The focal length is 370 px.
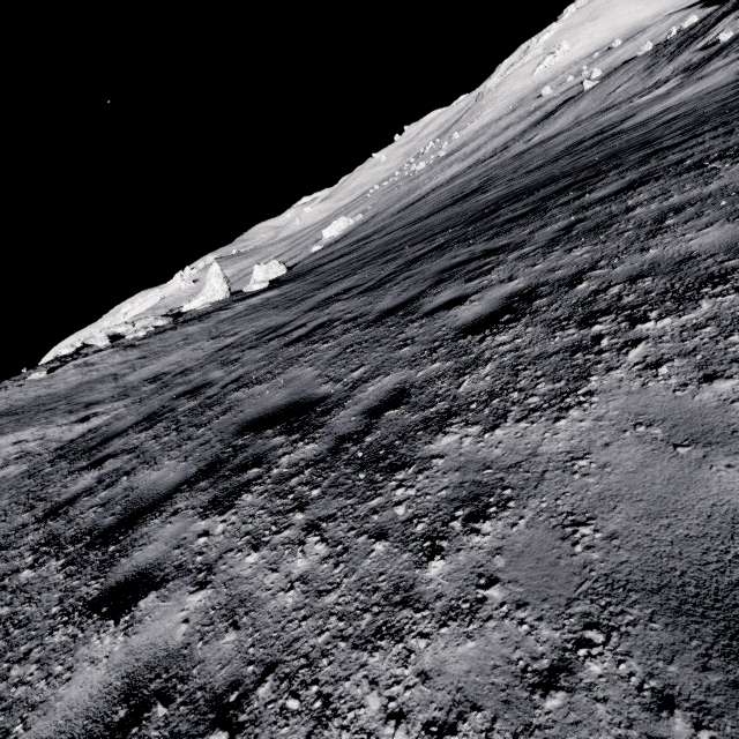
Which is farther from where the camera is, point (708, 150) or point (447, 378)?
point (708, 150)

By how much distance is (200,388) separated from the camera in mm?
7070

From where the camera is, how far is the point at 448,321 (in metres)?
4.13

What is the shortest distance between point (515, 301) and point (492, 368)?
1.23 m

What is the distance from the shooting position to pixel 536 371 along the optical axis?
101 inches

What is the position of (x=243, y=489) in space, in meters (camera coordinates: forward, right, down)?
(3.06, -1.05, 0.99)

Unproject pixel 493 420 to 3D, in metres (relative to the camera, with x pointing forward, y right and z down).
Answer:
(2.33, 0.78, 0.32)

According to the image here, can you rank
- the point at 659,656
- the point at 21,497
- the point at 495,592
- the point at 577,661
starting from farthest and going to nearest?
the point at 21,497 → the point at 495,592 → the point at 577,661 → the point at 659,656

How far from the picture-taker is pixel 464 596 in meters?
1.49

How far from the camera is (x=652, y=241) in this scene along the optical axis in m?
3.46

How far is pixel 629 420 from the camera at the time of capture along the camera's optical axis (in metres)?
1.85

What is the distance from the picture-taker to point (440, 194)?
38281 mm

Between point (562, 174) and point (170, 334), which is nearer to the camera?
point (562, 174)

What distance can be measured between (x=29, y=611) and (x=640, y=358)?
4.85 metres

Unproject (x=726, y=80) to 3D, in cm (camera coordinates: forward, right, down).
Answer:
(1578, 1526, -1235)

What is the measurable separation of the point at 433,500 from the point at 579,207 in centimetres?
603

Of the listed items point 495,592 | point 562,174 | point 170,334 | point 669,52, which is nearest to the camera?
point 495,592

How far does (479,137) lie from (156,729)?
311 ft

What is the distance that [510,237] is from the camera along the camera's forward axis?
6277 millimetres

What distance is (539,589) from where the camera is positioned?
54.6 inches

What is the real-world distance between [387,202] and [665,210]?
244 ft

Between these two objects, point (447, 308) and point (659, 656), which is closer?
point (659, 656)

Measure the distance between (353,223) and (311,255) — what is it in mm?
17135
